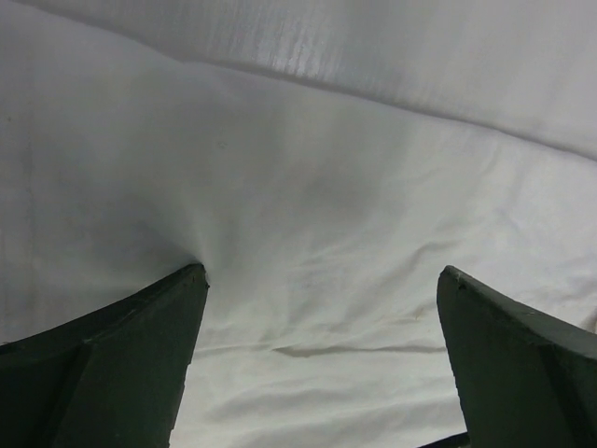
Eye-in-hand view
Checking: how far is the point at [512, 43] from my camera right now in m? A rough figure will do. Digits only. 0.16
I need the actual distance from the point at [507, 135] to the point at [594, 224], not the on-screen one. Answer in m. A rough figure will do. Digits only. 0.14
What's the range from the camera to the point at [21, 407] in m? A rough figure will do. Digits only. 0.06
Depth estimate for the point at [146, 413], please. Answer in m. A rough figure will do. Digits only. 0.10
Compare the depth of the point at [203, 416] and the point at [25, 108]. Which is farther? point at [203, 416]
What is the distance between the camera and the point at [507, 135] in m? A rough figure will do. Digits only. 0.18
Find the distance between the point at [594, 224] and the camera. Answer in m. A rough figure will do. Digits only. 0.26
